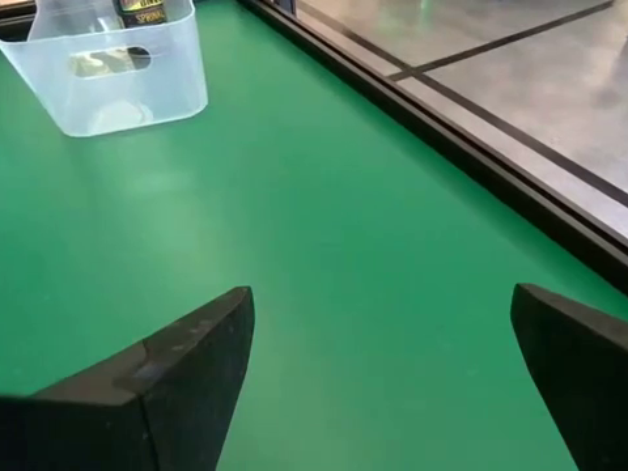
Query: Please tell me the depth of the surface at column 338, row 28 as seen from the camera.
Result: 8.1 feet
Query: Please tell me the depth of the surface at column 175, row 72 as seen from the camera.
Result: 1.1 feet
Query: Please tell me the depth of the surface at column 429, row 68 as seen from the camera.
Result: 6.9 feet
Query: Please tell me the depth of the surface at column 376, row 266 as seen from the camera.
Result: 0.9 feet
Query: Please tell me the depth of the surface at column 517, row 92 as seen from the camera.
Result: 6.3 feet
Query: Please tell me the depth of the surface at column 571, row 39 as seen from the camera.
Result: 7.4 feet
Query: Measure how far the surface at column 376, row 266 and the surface at column 338, row 28 are from each other.
Result: 8.3 feet
Query: How far is the surface at column 17, row 429 located from the surface at column 429, row 68?
Result: 7.6 feet
